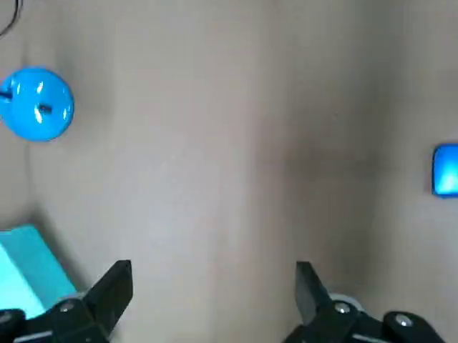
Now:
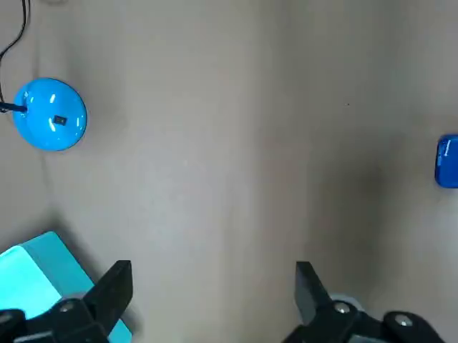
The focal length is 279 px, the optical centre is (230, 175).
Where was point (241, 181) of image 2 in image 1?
[229, 178]
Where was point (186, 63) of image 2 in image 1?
[177, 57]
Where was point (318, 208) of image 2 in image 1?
[309, 209]
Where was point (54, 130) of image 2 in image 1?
[40, 121]
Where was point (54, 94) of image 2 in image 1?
[41, 83]
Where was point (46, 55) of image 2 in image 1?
[37, 44]
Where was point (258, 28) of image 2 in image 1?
[250, 24]
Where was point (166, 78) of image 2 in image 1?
[156, 72]
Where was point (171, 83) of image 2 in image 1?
[161, 77]
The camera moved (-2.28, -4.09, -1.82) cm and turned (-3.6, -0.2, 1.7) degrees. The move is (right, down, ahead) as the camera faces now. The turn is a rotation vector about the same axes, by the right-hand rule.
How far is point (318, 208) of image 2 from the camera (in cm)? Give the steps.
Match in image 1: (309, 209)
Lens distortion: small
Without the rotation = (309, 209) rotated by (3.6, 0.2, -1.7) degrees = (310, 189)
Shift in y = 189 - 208 = -19 px
Pixels from centre = 189 - 175 = 14 px
Depth = (focal length * move down - pixels from centre * move ahead) / shift = (279 * (-4.09) - 14 * (-1.82)) / (-19) = (-1141.11 - (-25.48)) / (-19) = -1115.63 / (-19) = 58.7 cm
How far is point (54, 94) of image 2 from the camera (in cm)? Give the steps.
Match in image 1: (41, 83)
Lens distortion: small
Without the rotation = (41, 83) rotated by (3.6, 0.2, -1.7) degrees = (35, 69)
Shift in y = 69 - 94 = -25 px
Pixels from centre = 69 - 175 = -106 px
Depth = (focal length * move down - pixels from centre * move ahead) / shift = (279 * (-4.09) - (-106) * (-1.82)) / (-25) = (-1141.11 - 192.92) / (-25) = -1334.03 / (-25) = 53.4 cm
